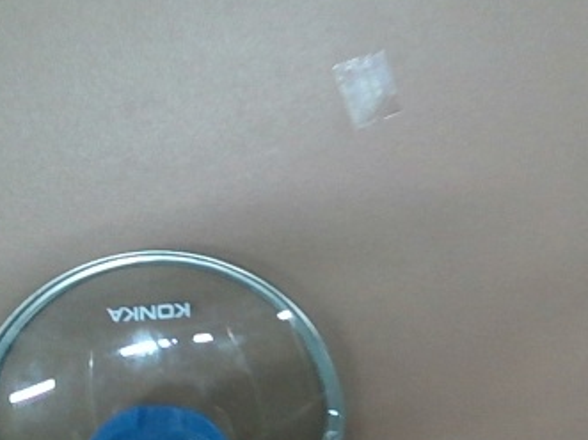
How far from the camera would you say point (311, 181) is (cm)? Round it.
Point (311, 181) sits about 32 centimetres away.
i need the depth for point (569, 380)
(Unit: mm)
Roughly 348 millimetres from the viewpoint.
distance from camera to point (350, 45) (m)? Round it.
The camera is 0.32 metres from point (350, 45).
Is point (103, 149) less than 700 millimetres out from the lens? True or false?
True.
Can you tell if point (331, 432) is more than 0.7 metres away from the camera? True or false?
False.
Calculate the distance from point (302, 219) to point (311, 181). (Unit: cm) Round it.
Just about 2 centimetres.
